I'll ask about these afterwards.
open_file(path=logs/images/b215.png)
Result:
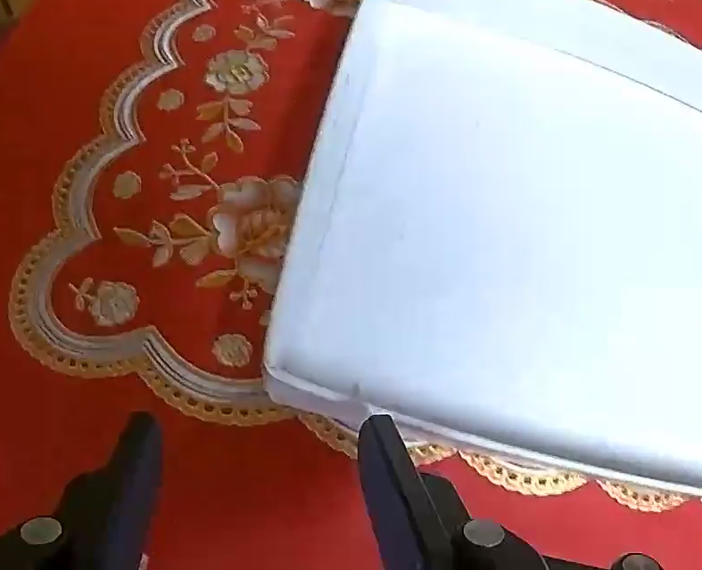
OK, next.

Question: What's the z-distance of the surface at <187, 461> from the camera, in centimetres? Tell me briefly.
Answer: Looks like 15.3cm.

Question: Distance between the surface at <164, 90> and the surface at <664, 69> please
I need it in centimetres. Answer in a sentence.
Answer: They're about 24.8cm apart.

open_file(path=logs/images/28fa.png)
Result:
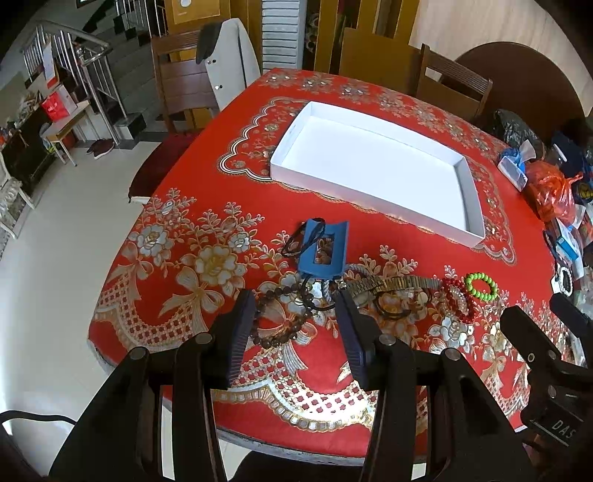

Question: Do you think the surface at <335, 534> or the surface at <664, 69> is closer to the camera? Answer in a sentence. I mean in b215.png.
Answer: I'd say the surface at <335, 534>.

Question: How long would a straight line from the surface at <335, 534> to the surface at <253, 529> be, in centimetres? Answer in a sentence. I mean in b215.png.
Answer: They're about 2.4cm apart.

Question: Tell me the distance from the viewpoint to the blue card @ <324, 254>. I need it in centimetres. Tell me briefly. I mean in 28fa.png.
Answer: Around 26.5cm.

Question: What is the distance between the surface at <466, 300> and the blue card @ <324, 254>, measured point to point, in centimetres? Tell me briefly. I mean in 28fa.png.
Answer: Just about 21.3cm.

